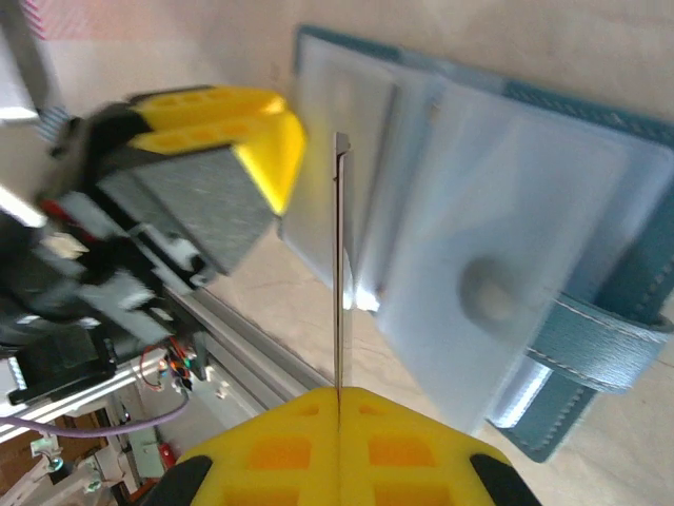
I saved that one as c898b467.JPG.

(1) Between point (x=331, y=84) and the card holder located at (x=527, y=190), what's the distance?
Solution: 93 millimetres
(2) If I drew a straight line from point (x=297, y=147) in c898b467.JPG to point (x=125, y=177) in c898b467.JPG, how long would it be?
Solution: 67 millimetres
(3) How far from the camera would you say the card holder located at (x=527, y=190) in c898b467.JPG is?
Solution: 112 millimetres
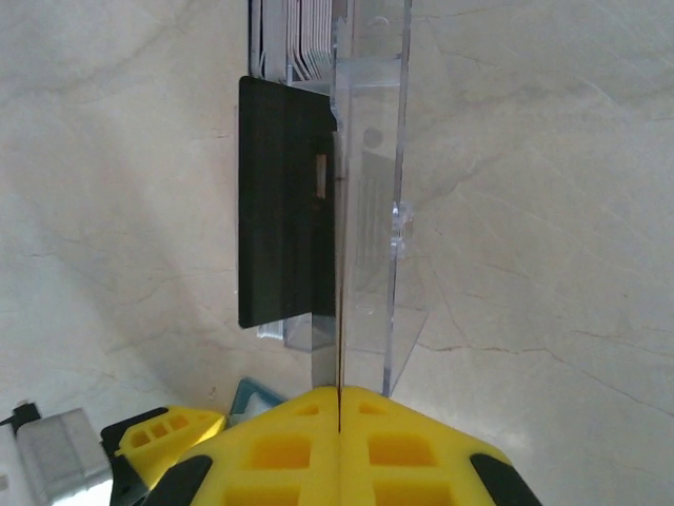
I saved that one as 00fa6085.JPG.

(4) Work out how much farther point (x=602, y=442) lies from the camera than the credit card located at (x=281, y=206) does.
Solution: 47 millimetres
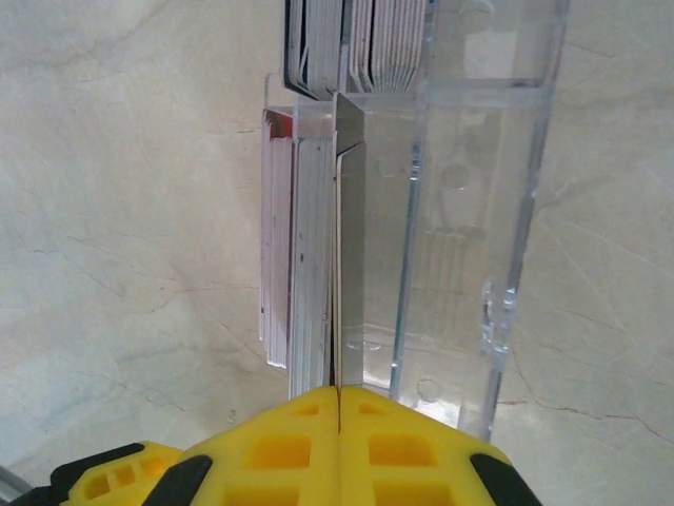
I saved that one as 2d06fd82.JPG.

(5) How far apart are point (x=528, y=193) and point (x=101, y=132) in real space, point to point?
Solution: 232 millimetres
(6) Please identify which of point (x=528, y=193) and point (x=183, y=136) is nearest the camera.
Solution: point (x=528, y=193)
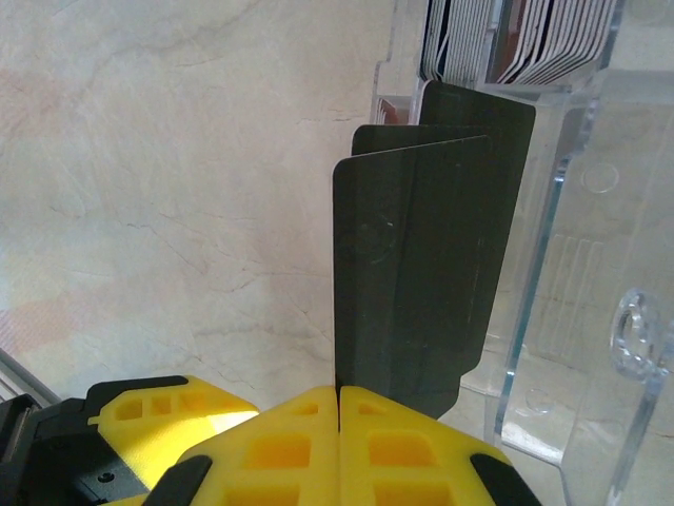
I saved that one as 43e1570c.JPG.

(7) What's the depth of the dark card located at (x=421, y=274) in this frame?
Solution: 105 millimetres
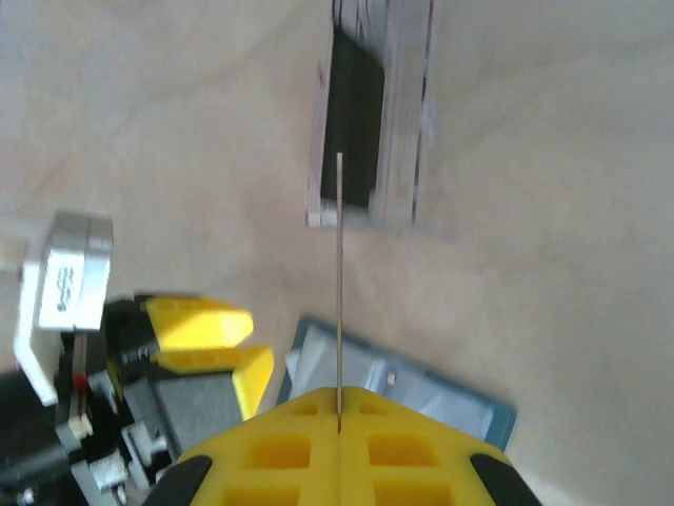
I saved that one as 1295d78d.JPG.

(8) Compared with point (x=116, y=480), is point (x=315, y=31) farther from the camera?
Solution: yes
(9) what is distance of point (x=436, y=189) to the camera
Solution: 271 millimetres
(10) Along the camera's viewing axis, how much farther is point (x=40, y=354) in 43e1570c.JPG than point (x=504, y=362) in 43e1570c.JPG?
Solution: 257 millimetres
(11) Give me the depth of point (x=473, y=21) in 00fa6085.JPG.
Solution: 191 millimetres
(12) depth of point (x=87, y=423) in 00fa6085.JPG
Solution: 178 millimetres
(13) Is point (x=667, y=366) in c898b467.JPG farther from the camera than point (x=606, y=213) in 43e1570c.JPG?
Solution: no
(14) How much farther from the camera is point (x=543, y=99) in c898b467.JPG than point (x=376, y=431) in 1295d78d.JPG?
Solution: 40 millimetres
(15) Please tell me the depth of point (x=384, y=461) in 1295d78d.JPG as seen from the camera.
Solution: 72 millimetres
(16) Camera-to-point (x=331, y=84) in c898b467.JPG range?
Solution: 168 millimetres
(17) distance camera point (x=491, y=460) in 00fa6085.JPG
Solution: 61 millimetres
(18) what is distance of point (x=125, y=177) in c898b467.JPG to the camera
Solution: 139 millimetres
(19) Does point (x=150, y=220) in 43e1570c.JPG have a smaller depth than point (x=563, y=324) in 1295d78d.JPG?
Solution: no
